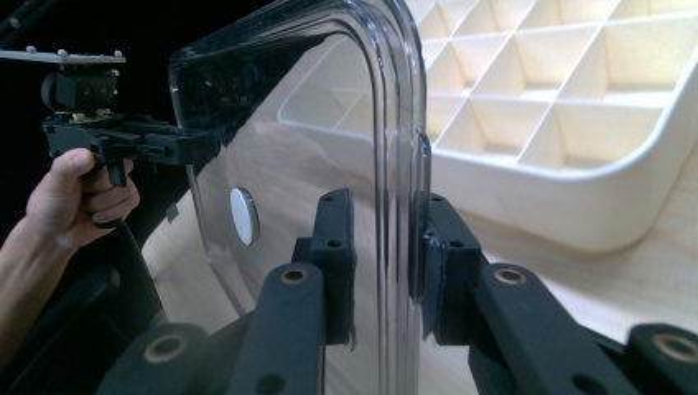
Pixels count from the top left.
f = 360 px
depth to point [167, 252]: 50.0 centimeters.
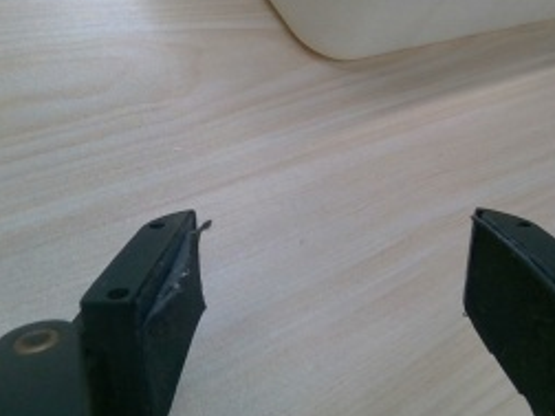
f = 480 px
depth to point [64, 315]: 13.6 centimeters.
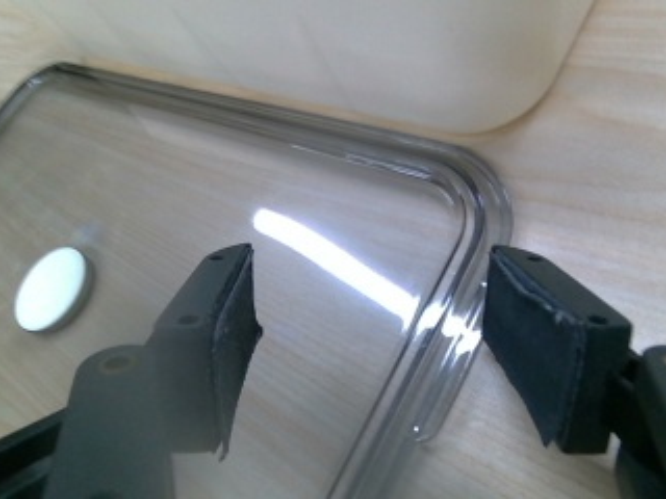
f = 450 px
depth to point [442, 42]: 10.9 centimeters.
